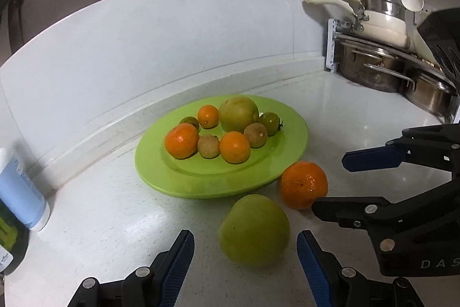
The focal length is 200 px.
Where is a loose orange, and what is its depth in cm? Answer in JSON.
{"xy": [304, 185], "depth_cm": 15.2}
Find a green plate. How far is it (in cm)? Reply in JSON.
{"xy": [280, 164], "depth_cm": 19.5}
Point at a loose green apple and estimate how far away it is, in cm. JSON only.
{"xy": [254, 230], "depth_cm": 11.6}
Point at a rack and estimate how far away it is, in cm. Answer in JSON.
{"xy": [330, 46], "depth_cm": 41.6}
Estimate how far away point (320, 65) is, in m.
0.472
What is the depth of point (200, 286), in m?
0.133
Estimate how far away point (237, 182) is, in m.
0.183
